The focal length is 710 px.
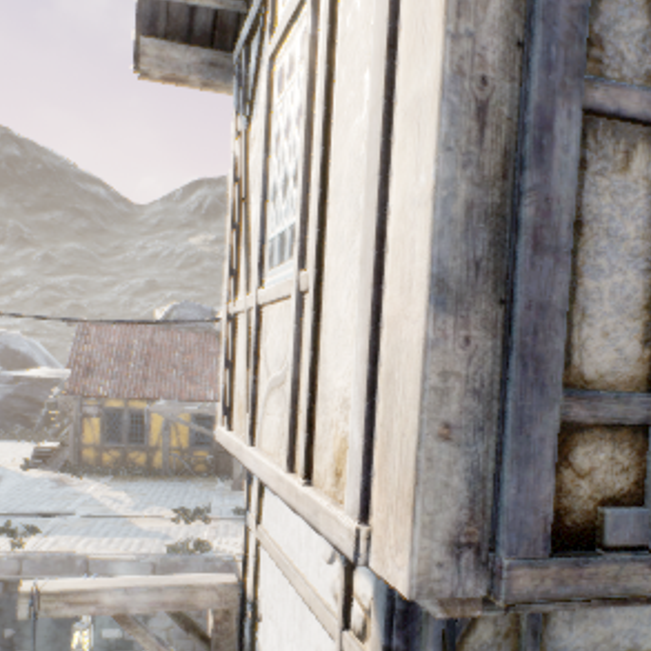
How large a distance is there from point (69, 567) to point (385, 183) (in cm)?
1546

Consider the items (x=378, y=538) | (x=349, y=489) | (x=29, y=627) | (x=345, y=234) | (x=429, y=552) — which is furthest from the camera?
(x=29, y=627)

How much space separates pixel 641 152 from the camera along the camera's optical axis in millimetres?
2180

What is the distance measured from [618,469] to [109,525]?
18.6 m

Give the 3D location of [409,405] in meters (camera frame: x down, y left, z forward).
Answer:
(0.24, -0.25, 2.07)

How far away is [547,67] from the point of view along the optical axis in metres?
2.05

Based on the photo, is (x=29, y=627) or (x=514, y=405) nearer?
(x=514, y=405)

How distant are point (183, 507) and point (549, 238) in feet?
64.8

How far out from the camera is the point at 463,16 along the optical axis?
2.07 meters

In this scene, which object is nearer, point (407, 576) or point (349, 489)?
point (407, 576)

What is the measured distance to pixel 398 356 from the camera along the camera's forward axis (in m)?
2.19

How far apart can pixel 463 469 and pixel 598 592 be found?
57 centimetres

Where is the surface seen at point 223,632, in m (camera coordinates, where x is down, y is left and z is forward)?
(2.32, 0.76, 5.14)

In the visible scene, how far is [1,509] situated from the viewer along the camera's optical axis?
19933 millimetres

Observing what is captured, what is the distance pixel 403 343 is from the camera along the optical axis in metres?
2.16

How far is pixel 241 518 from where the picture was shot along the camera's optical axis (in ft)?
65.8

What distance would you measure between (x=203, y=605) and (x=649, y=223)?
418cm

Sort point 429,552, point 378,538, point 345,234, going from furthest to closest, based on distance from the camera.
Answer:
point 345,234 > point 378,538 > point 429,552

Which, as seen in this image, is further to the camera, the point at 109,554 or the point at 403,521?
the point at 109,554

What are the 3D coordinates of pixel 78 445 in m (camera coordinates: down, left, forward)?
(4.67, 9.30, 26.88)

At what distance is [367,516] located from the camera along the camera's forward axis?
2300mm

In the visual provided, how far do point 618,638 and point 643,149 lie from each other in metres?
1.95

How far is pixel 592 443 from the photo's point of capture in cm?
210
